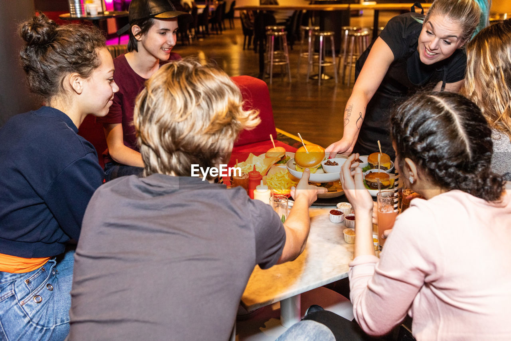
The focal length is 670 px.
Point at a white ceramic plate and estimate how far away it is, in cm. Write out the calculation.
Pixel: (313, 175)
Edges: (288, 169), (339, 176)
Size in pixels = sqrt((339 - 288)^2 + (176 - 169)^2) = 51 px
Actual size ≈ 14.6 cm
Distance from the camera = focal length * actual size / size in pixels = 670 * 14.6 / 51 = 191.8 cm
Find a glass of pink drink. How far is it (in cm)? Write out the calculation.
Pixel: (385, 213)
Edges: (380, 250), (387, 190)
Size in pixels = sqrt((387 - 380)^2 + (250 - 190)^2) = 60 px
Actual size ≈ 14.7 cm
Distance from the camera = focal length * actual size / size in pixels = 670 * 14.7 / 60 = 164.2 cm
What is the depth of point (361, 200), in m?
1.53
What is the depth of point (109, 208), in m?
1.30
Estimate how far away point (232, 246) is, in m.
1.26
